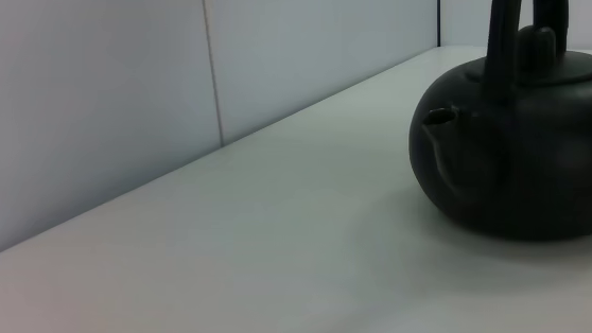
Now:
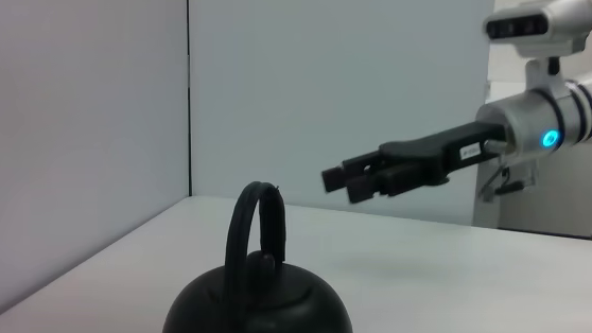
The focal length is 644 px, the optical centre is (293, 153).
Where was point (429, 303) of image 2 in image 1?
out of view
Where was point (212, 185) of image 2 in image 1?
[461, 35]
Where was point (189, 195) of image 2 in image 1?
[437, 45]
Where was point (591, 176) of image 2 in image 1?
out of view
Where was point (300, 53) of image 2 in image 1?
out of view
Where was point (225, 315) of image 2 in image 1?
[488, 91]
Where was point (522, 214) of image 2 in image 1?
out of view
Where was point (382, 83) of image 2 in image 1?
out of view
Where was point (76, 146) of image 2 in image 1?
out of view
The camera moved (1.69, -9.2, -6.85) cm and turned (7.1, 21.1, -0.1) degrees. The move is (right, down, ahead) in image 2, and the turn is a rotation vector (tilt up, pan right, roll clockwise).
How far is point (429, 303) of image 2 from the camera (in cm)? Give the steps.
Same point in image 1: out of view, so can't triangulate
Depth ≈ 62.3 cm
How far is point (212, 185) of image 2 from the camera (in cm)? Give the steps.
Same point in image 1: (461, 35)
Lens distortion: small
Corrected for the turn = (461, 35) rotated by (-7.1, -21.1, 0.1) degrees = (219, 119)
Disparity in y = 119 − 185 = -66 px
Pixels from centre = 119 − 153 = -34 px
Depth = (focal length × move down − pixels from centre × move ahead) ÷ disparity = (644 × (-9.2) − (-34) × (-6.85)) ÷ (-66) = (-5924.8 − 232.9) ÷ (-66) = -6157.7 ÷ (-66) = 93.3 cm
